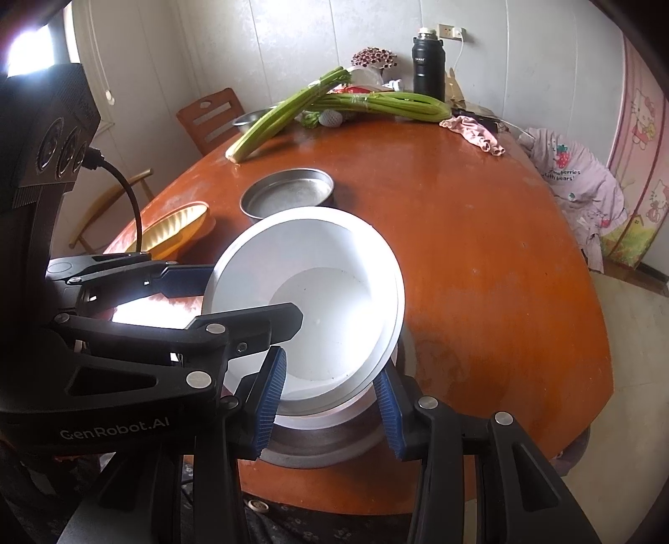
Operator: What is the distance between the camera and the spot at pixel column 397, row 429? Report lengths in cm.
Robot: 7.0
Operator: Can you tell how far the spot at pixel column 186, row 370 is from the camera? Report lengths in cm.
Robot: 6.0
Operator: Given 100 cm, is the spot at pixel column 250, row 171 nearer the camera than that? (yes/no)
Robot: Yes
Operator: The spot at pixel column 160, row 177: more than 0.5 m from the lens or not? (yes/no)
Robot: Yes
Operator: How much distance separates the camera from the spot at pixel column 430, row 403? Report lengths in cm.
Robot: 7.5
